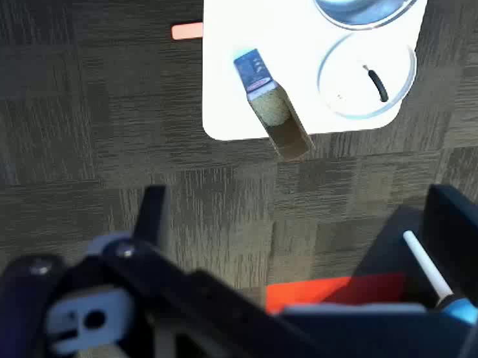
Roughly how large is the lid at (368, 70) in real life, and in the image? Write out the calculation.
Physical span ≈ 14.9 cm
Edge pixels: (343, 116), (388, 35)
Span in the image = sqrt((388 - 343)^2 + (116 - 35)^2) = 93 px
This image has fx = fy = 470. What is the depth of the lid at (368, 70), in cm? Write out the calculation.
Depth = focal length * physical span / span in the image = 470 * 14.9 / 93 = 75.3 cm
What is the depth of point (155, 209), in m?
0.14
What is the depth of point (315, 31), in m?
0.75
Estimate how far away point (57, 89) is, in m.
1.41
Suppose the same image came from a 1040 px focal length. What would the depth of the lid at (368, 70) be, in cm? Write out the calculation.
Depth = focal length * physical span / span in the image = 1040 * 14.9 / 93 = 166.6 cm
